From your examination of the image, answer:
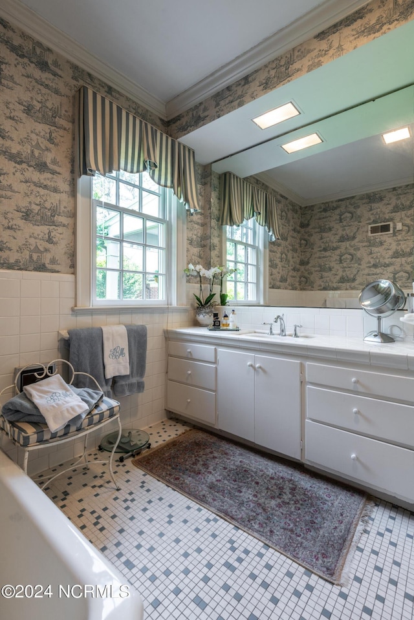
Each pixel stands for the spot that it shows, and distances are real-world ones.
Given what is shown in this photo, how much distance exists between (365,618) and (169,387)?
193cm

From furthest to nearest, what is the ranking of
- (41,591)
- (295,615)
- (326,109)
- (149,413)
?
(149,413) → (326,109) → (295,615) → (41,591)

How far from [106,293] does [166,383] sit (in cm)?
102

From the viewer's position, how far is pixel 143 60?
7.10 feet

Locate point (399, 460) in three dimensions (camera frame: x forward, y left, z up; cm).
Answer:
(152, -101, -79)

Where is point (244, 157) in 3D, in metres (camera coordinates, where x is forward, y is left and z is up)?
(2.76, -0.36, 1.45)

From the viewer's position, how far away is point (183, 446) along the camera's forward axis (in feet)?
7.30

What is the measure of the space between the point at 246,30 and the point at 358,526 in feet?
9.97

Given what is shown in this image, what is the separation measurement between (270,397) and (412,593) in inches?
42.0

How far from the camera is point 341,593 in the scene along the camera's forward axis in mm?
1128

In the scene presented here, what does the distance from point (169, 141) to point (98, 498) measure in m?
2.76

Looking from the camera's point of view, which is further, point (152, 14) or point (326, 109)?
point (326, 109)

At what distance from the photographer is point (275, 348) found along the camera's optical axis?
1957 millimetres

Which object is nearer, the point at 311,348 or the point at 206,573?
the point at 206,573

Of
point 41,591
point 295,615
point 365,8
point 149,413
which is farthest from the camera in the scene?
point 149,413

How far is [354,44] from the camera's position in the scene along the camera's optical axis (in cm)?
168

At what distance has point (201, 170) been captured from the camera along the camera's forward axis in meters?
3.04

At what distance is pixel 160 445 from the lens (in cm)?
225

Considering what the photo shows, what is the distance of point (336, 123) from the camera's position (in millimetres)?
2223

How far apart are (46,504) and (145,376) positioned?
5.01 feet

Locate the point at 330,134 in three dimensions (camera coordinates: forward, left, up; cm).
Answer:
(228, -97, 138)

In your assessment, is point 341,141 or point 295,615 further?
point 341,141

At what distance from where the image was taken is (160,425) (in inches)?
102
